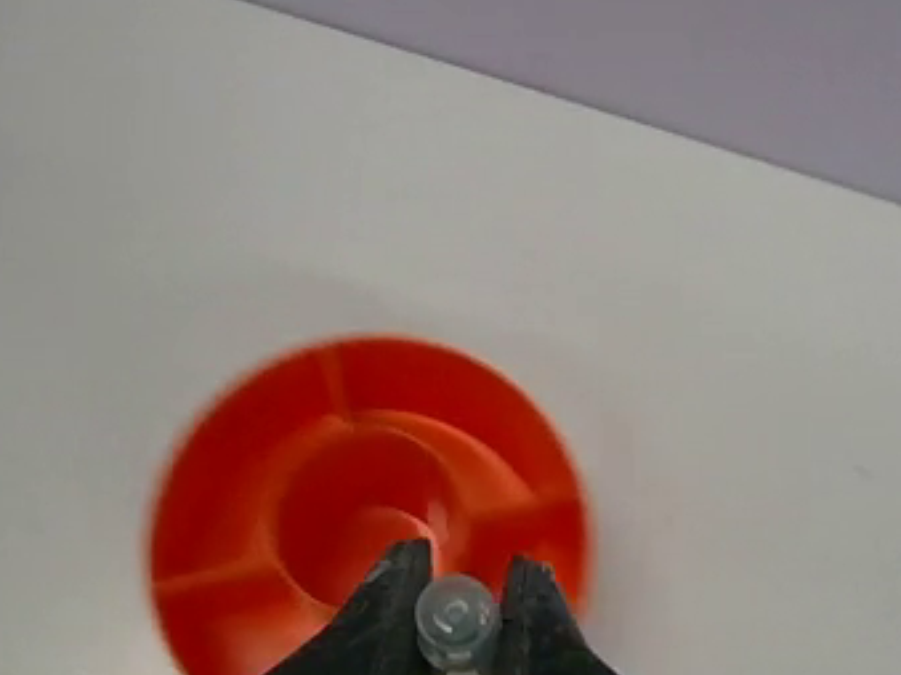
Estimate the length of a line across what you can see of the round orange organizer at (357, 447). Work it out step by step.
True size ≈ 14.4 cm
Edges: (149, 556), (563, 445)
Apparent size = √((563 - 149)² + (556 - 445)²) = 429 px
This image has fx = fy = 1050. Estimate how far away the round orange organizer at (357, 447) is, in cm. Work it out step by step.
Distance from the camera = focal length × true size / apparent size = 1050 × 14.4 / 429 = 35.2 cm
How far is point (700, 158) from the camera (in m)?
0.524
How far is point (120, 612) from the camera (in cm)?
42.7
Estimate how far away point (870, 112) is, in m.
0.475
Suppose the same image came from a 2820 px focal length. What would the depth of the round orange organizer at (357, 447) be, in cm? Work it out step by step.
Distance from the camera = focal length × true size / apparent size = 2820 × 14.4 / 429 = 94.7 cm
